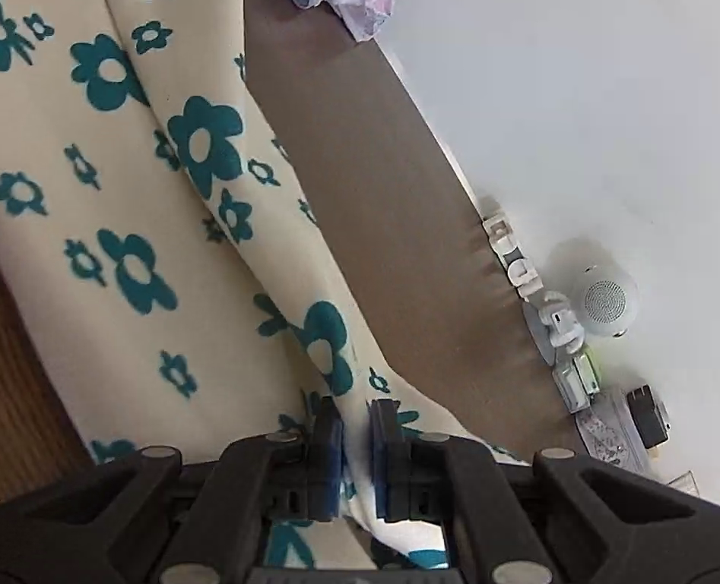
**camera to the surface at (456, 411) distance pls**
0.320 meters

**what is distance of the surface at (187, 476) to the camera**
0.086 meters

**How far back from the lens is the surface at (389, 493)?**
0.097 meters

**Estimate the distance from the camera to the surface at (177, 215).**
0.164 meters

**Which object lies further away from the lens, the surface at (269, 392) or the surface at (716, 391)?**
the surface at (716, 391)

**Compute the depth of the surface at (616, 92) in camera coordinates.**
0.613 meters

